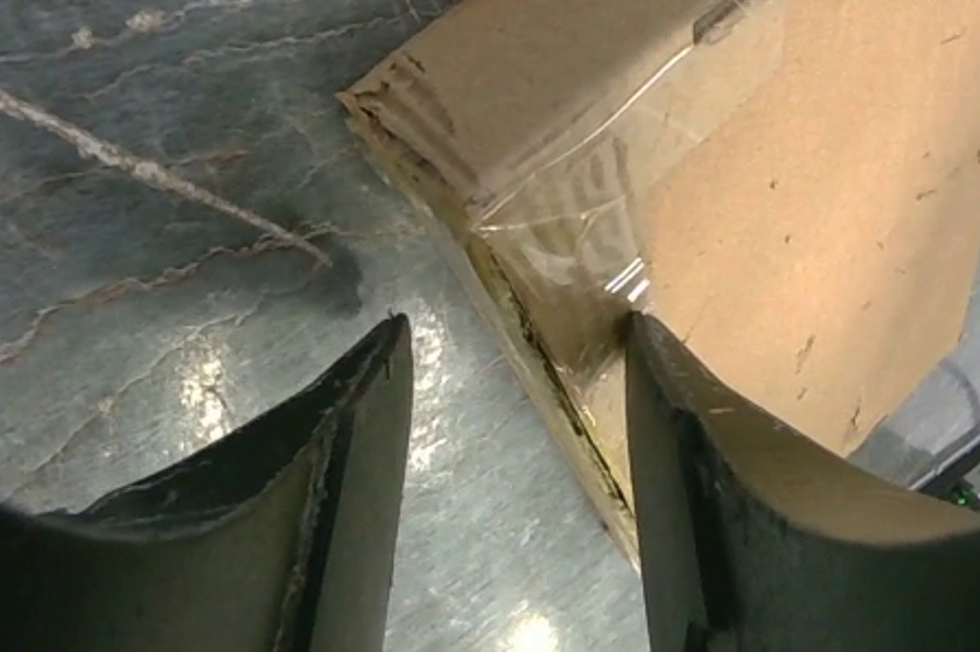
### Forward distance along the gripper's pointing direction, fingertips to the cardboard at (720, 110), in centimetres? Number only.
1.4

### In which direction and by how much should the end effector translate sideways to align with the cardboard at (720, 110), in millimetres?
right: 31

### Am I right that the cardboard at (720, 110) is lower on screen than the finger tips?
no

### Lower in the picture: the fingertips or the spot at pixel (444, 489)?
the spot at pixel (444, 489)

